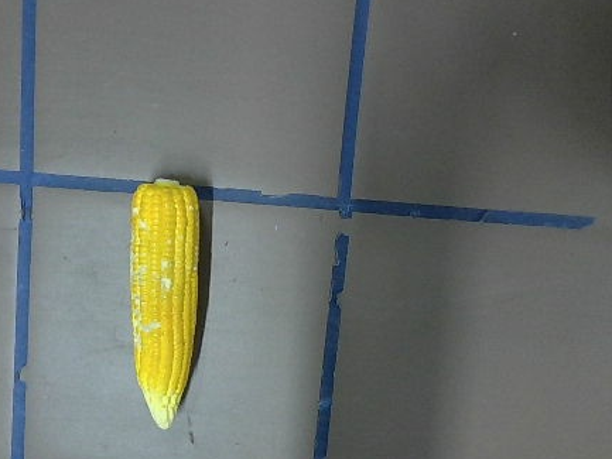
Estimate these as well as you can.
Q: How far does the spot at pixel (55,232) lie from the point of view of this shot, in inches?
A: 19.0 inches
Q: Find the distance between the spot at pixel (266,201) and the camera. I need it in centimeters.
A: 48.7 centimeters
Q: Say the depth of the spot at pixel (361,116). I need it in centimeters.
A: 48.2 centimeters
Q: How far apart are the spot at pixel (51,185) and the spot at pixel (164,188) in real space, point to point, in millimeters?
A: 91 millimeters
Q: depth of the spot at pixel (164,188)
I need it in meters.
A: 0.461 meters
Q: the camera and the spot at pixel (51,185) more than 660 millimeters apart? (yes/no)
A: No
